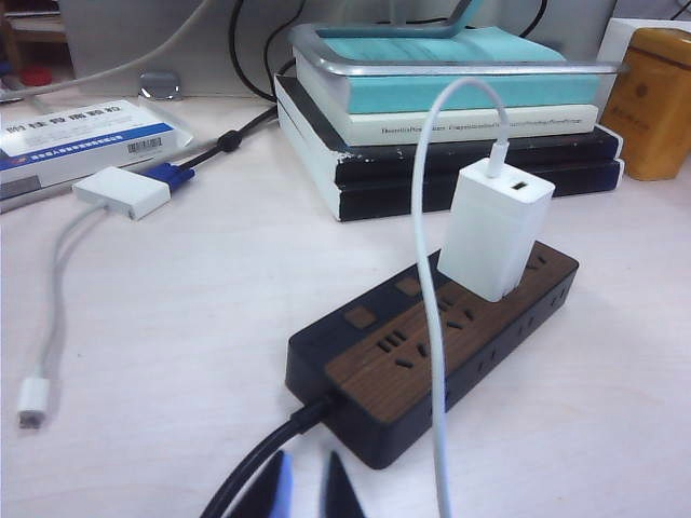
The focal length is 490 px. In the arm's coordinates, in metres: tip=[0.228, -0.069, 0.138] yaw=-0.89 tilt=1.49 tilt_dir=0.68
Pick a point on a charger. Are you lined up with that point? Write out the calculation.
Charger: pixel (500, 210)
Where the gripper would land if it went straight down: below the image
Gap right in the image ≈ 0.083 m
Gap up in the image ≈ 0.167 m
Image right, in the arm's axes = (cos(yaw), sin(yaw)) = (cos(-0.89), sin(-0.89)) = (0.629, -0.777)
Image up, in the arm's axes = (-sin(yaw), cos(yaw)) = (0.777, 0.629)
Move = gap right × image right + gap up × image up = 0.083 × (0.629, -0.777) + 0.167 × (0.777, 0.629) = (0.182, 0.041) m
Target = tip + move = (0.228, -0.069) + (0.182, 0.041) = (0.410, -0.028) m
Distance to move = √(0.182² + 0.041²) = 0.187 m
Lined up (within 0.02 m)? 0.187 ≥ 0.02, so no
